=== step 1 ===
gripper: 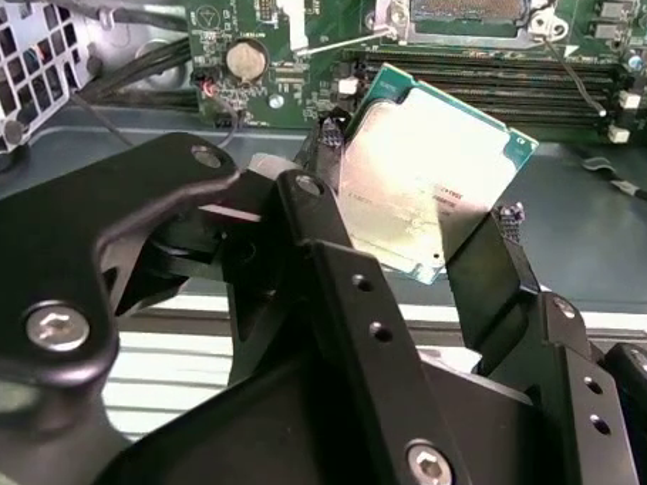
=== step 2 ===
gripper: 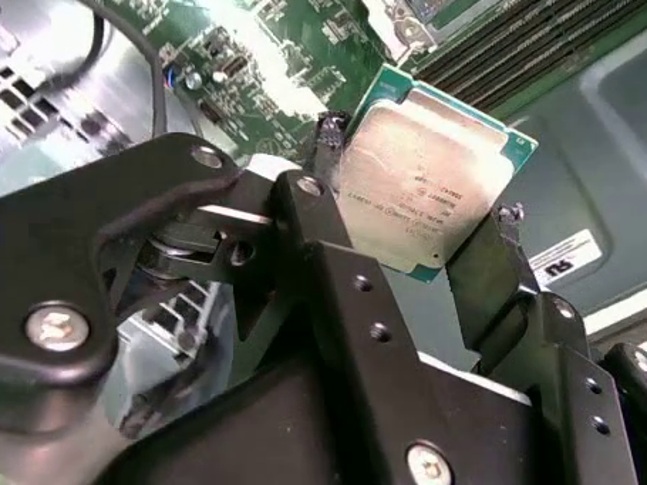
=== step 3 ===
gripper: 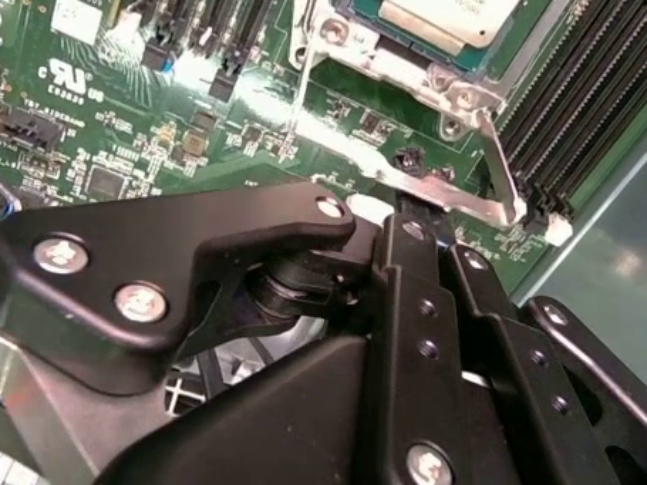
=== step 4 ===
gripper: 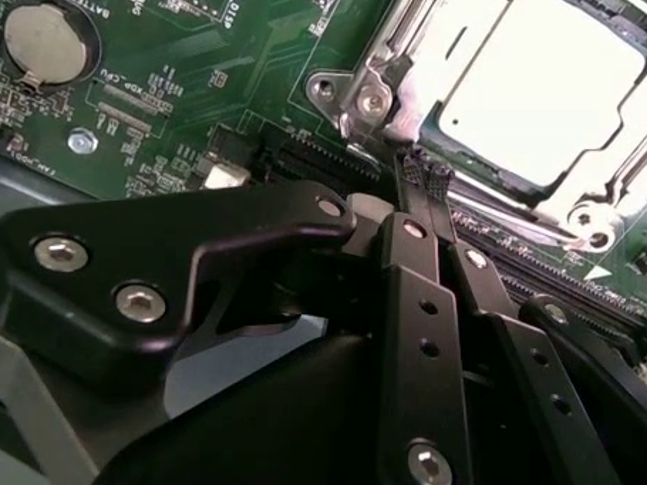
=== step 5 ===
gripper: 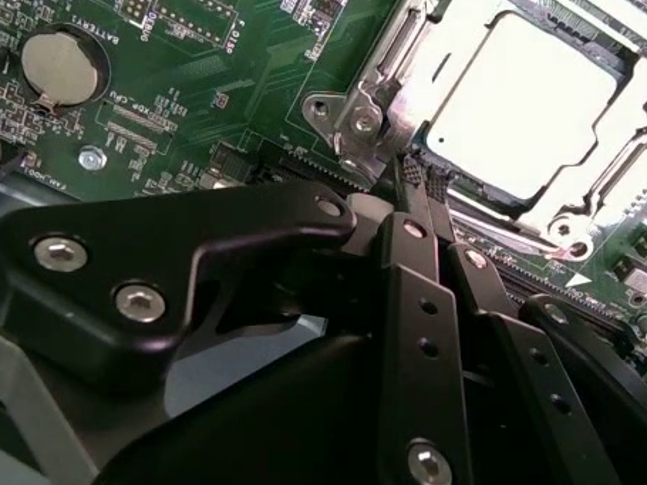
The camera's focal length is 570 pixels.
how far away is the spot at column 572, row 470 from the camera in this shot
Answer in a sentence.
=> The depth is 0.071 m.
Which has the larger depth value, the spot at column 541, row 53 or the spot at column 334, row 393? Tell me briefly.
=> The spot at column 541, row 53, by depth.
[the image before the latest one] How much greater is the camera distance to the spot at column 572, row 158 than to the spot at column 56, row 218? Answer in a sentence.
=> The gap is 0.065 m.
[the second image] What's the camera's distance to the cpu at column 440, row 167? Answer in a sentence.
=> That's 0.142 m.
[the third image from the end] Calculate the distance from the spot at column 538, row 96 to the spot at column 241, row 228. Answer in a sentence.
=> My estimate is 0.128 m.
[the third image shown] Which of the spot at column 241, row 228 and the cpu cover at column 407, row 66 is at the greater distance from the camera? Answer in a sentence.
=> The cpu cover at column 407, row 66 is more distant.
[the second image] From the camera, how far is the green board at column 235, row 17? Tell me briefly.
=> 0.260 m from the camera.
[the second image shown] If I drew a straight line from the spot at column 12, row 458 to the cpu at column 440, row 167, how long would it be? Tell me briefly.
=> About 0.111 m, straight-line.
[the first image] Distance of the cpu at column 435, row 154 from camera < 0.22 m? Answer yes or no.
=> Yes
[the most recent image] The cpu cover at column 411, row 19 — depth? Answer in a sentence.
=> The cpu cover at column 411, row 19 sits about 0.139 m away.
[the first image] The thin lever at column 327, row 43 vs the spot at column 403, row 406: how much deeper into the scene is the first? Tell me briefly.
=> 0.219 m farther.
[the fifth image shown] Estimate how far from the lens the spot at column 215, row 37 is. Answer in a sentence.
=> Its depth is about 0.152 m.
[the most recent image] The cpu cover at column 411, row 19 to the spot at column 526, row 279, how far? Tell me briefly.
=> Somewhere around 0.092 m.
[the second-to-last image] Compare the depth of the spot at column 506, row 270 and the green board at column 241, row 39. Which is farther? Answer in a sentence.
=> The spot at column 506, row 270, it's more distant.
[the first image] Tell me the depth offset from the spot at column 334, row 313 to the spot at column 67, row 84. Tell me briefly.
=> 0.219 m behind.
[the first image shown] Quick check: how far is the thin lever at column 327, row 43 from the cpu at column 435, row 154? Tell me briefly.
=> ~0.171 m
